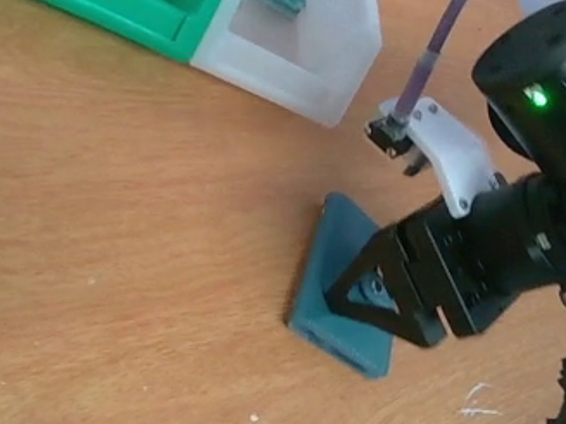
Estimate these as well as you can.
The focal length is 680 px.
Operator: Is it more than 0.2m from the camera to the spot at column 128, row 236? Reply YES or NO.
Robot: YES
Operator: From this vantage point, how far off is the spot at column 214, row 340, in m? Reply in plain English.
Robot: Looks like 0.382m.
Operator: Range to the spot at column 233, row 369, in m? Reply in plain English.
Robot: Its depth is about 0.383m.
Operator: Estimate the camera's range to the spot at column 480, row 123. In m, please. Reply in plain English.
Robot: Close to 0.662m.
